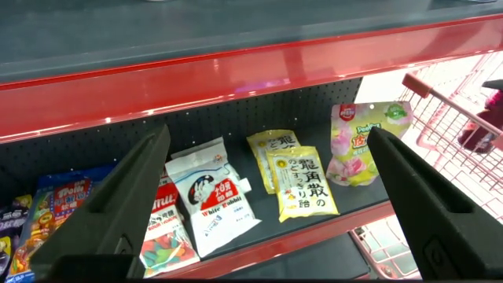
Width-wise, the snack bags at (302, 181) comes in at 0.120 m.
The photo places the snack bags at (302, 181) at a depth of 0.578 m.
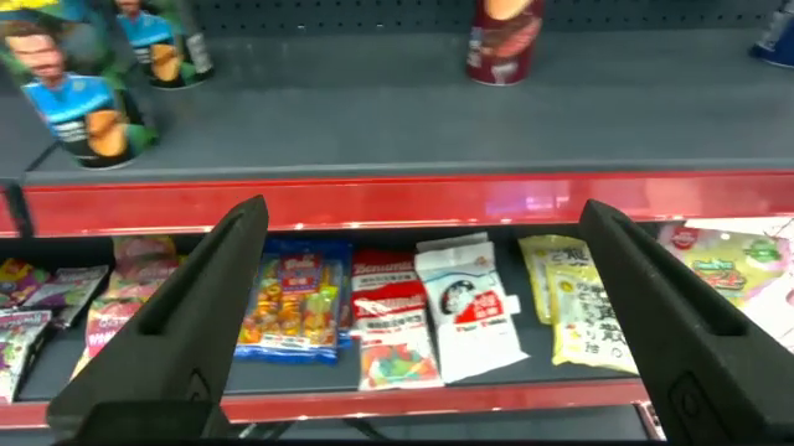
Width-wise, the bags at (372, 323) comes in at 0.115 m.
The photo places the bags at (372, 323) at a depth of 0.632 m.
